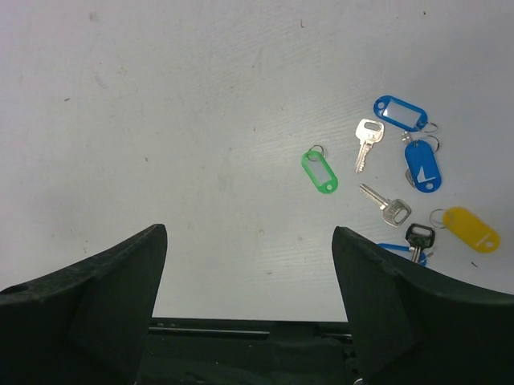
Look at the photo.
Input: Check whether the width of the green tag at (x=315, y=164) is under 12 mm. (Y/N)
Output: N
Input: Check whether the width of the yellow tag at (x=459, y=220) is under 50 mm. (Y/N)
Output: Y
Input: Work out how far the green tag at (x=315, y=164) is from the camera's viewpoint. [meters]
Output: 0.328 m
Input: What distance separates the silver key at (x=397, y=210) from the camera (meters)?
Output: 0.299 m
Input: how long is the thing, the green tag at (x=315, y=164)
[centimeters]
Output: 4.9 cm
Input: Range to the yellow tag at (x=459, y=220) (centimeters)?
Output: 27.8 cm
